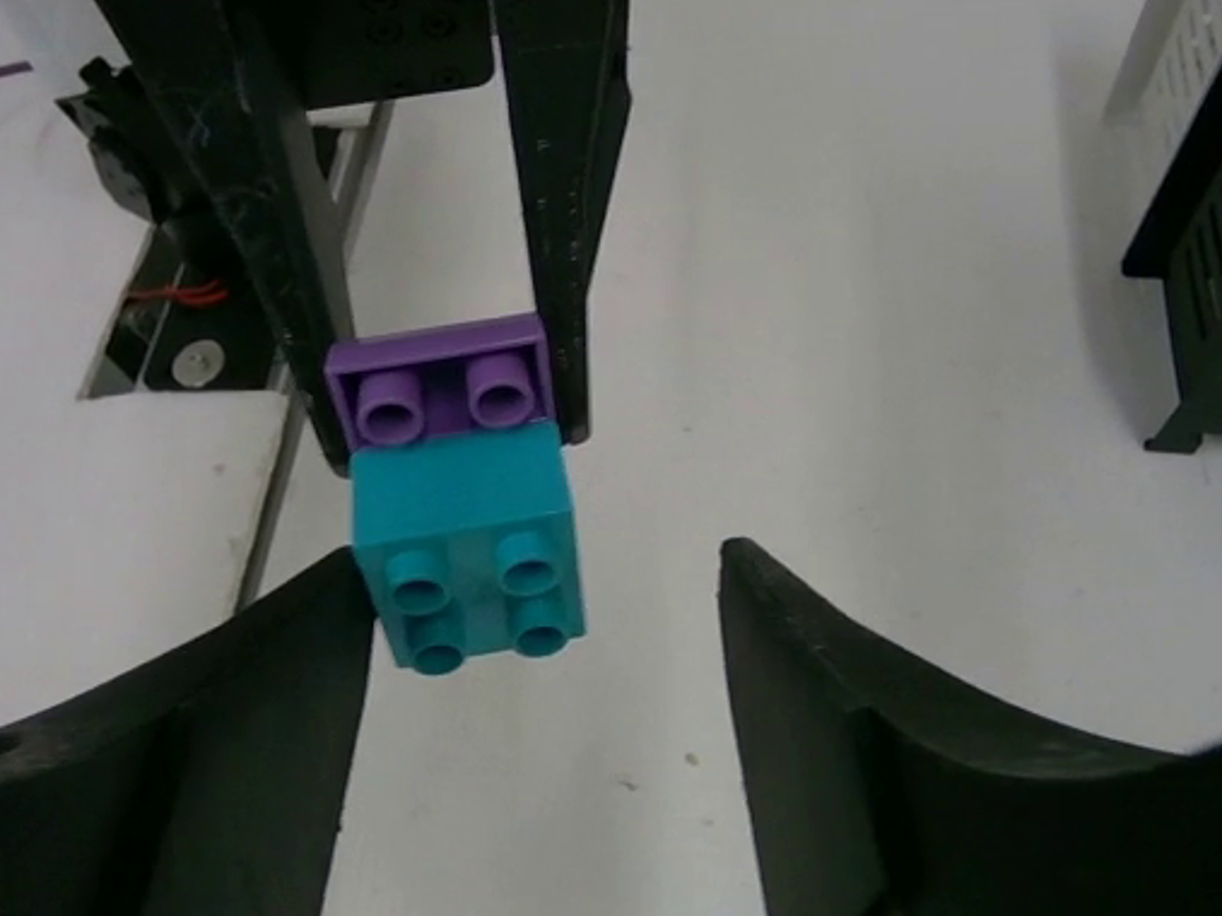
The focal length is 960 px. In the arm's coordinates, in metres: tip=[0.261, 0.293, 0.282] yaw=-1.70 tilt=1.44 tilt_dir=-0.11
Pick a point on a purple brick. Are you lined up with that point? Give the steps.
Purple brick: pixel (476, 374)
Where the gripper would land, going straight down: (547, 563)
Error right in the image ≈ -0.008 m
Error up in the image ≈ 0.019 m
Image right, in the arm's axes = (cos(yaw), sin(yaw)) = (cos(-1.70), sin(-1.70)) = (-0.129, -0.992)
Image up, in the arm's axes = (-sin(yaw), cos(yaw)) = (0.992, -0.129)
Move = error right × image right + error up × image up = -0.008 × (-0.129, -0.992) + 0.019 × (0.992, -0.129) = (0.020, 0.005) m
New position = tip + move = (0.261, 0.293) + (0.020, 0.005) = (0.281, 0.298) m
Distance to move = √(0.020² + 0.005²) = 0.021 m
Lined up (within 0.02 m)? 0.021 ≥ 0.02, so no
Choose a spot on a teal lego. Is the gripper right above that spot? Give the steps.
Teal lego: pixel (461, 519)
Where the gripper would land, going straight down: (547, 563)
Error right in the image ≈ -0.010 m
Error up in the image ≈ -0.001 m
Image right, in the arm's axes = (cos(yaw), sin(yaw)) = (cos(-1.70), sin(-1.70)) = (-0.129, -0.992)
Image up, in the arm's axes = (-sin(yaw), cos(yaw)) = (0.992, -0.129)
Move = error right × image right + error up × image up = -0.010 × (-0.129, -0.992) + (-0.001) × (0.992, -0.129) = (0.000, 0.010) m
New position = tip + move = (0.261, 0.293) + (0.000, 0.010) = (0.261, 0.303) m
Distance to move = √(0.000² + 0.010²) = 0.010 m
Lined up (within 0.02 m)? 0.010 < 0.02, so yes
